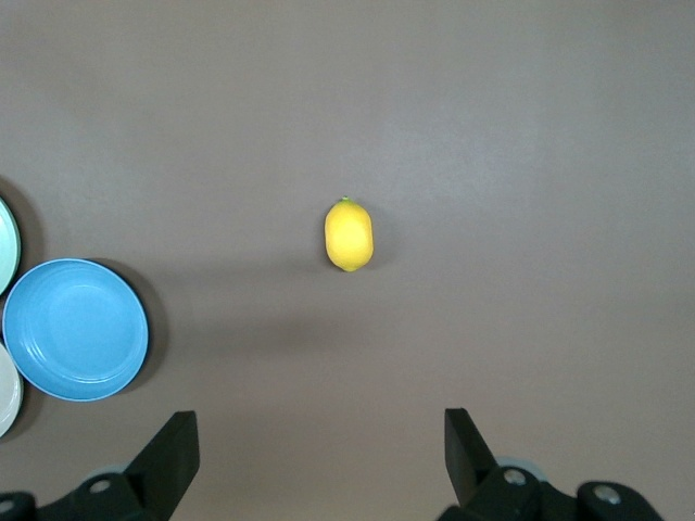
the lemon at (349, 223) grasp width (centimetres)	6
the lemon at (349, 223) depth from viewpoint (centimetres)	49
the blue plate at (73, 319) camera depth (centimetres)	56
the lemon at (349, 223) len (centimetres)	9
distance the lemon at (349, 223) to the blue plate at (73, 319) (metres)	0.40
